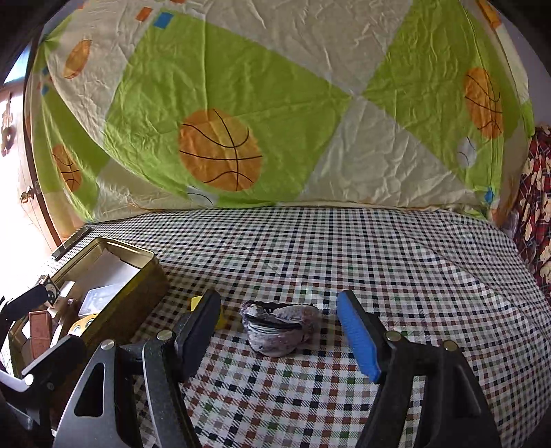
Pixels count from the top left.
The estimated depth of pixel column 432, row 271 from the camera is 227 millimetres.
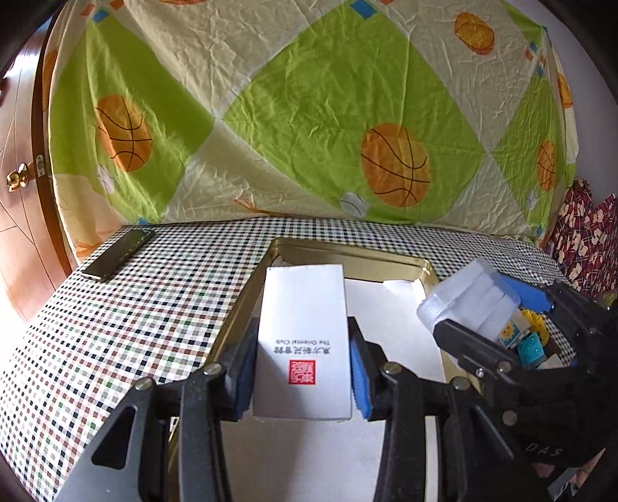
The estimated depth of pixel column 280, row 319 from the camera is 104 millimetres.
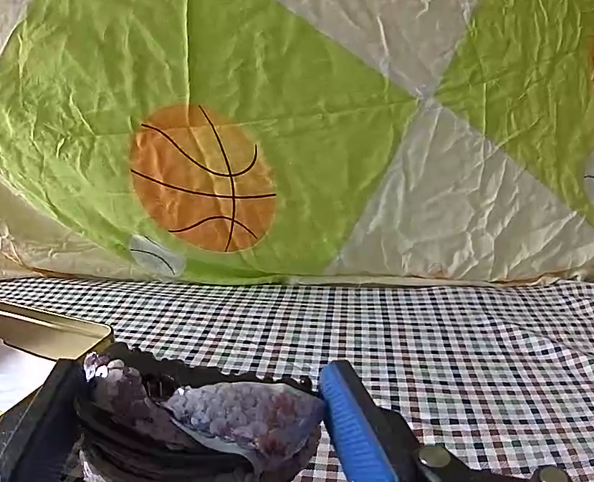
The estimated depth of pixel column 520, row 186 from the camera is 453 millimetres.
